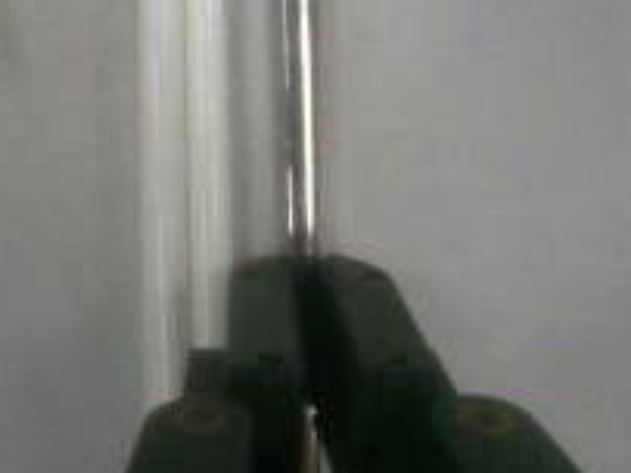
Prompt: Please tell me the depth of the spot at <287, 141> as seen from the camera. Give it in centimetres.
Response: 10.4

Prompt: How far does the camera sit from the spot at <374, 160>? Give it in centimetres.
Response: 10.7

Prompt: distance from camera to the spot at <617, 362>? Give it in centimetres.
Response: 11.7

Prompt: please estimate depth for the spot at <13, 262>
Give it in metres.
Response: 0.101

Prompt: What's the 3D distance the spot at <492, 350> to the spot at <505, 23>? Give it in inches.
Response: 2.0

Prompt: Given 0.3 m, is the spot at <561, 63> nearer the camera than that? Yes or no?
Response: yes

